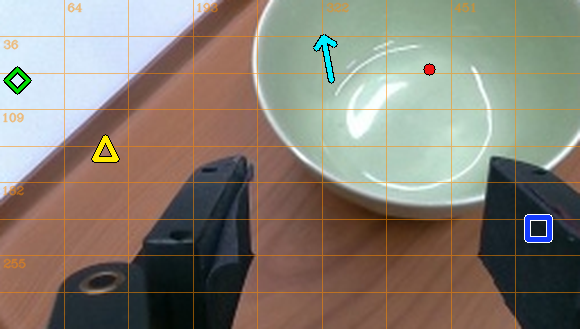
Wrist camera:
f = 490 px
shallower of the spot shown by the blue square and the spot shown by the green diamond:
the spot shown by the blue square
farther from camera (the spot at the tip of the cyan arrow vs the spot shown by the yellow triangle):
the spot shown by the yellow triangle
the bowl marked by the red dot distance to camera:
227 mm
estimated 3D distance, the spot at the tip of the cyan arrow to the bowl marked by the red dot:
53 mm
